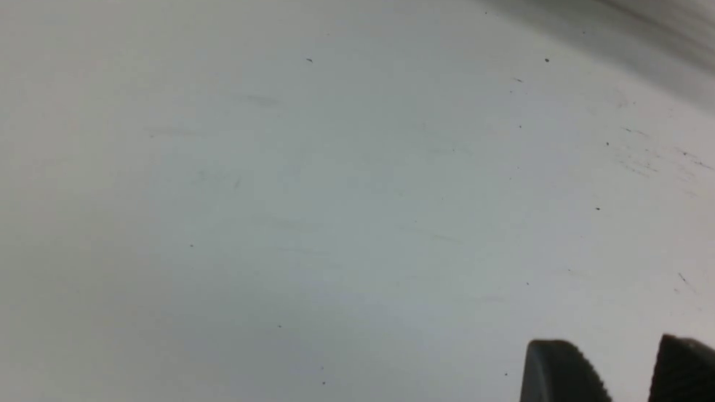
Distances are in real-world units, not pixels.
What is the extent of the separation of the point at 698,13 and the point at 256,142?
48.1 cm

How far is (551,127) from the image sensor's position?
384 mm

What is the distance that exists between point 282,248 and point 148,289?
53mm

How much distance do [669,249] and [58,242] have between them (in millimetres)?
290

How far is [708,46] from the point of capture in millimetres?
576

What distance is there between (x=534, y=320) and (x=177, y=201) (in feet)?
0.50

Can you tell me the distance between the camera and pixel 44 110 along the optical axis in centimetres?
25.2

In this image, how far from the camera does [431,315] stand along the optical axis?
9.93 inches

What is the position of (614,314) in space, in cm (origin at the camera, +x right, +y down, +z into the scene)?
(11.5, 5.1, 29.2)

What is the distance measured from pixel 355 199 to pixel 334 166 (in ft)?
0.06

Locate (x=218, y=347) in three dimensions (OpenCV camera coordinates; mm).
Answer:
(-45, 47, 210)

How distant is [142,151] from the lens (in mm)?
256

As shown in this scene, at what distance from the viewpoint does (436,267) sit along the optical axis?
0.889 ft

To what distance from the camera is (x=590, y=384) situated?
98mm

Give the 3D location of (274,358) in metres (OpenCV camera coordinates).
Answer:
(-0.027, 0.052, 0.215)

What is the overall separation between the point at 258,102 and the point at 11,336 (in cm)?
15.1

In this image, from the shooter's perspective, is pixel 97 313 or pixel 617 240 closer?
pixel 97 313

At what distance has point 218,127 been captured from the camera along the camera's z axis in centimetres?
28.0

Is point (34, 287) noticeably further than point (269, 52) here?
No

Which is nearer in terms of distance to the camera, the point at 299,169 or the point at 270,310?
the point at 270,310

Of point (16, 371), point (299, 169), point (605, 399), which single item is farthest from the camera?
point (299, 169)

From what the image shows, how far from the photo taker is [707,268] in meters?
0.34

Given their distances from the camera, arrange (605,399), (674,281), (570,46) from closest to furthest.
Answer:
(605,399), (674,281), (570,46)
